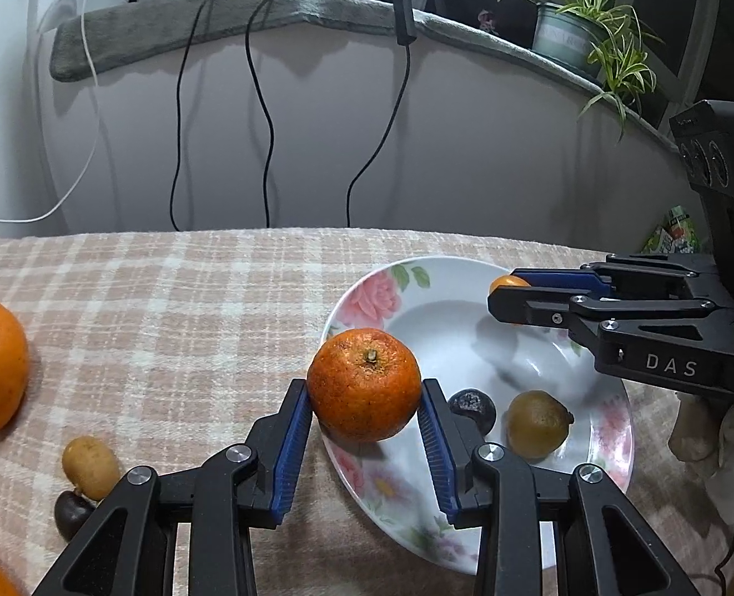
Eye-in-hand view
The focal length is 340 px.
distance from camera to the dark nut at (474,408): 0.144 m
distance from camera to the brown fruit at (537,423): 0.134 m
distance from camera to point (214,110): 0.318 m
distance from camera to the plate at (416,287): 0.193 m
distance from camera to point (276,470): 0.071 m
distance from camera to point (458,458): 0.075 m
